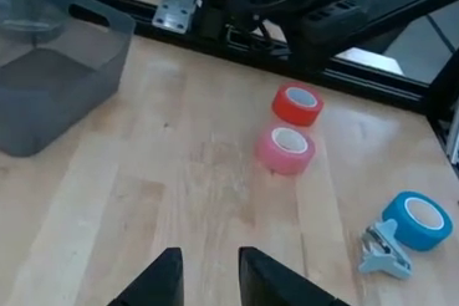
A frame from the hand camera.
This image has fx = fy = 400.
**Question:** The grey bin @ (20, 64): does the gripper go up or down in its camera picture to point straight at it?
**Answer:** Up in the wrist-cam view.

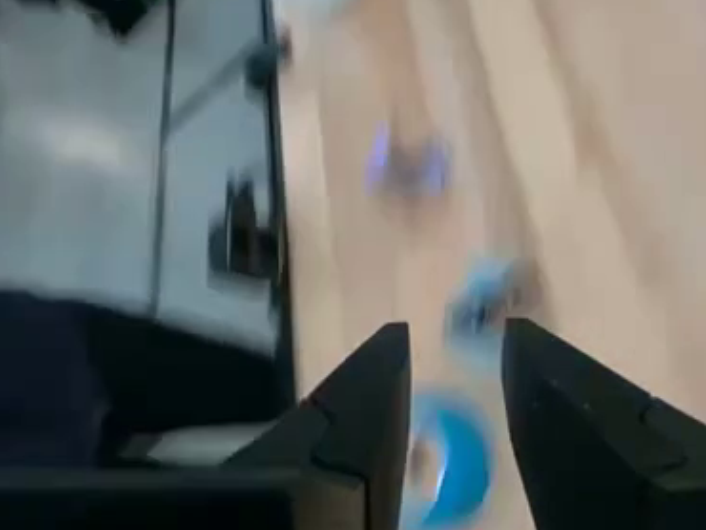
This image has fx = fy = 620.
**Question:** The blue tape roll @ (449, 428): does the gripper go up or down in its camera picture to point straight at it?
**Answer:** Down in the wrist-cam view.

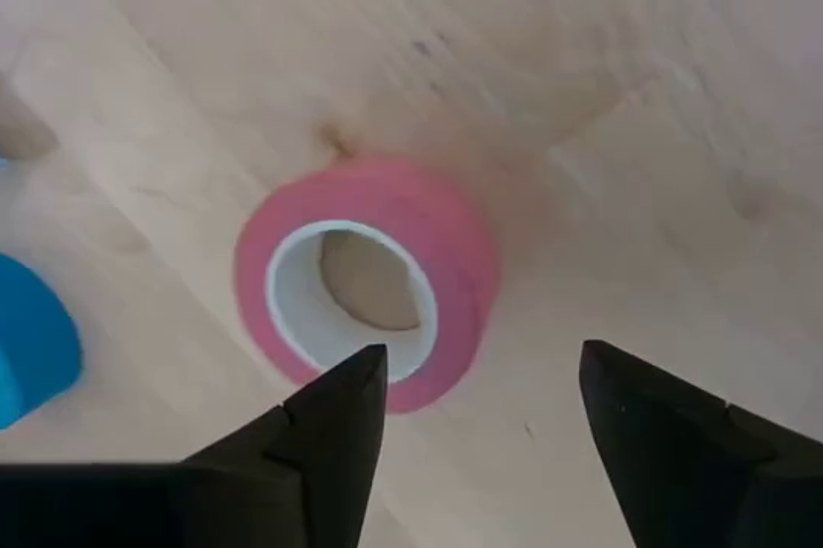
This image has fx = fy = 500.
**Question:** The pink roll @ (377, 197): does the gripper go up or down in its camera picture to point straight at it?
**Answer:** Up in the wrist-cam view.

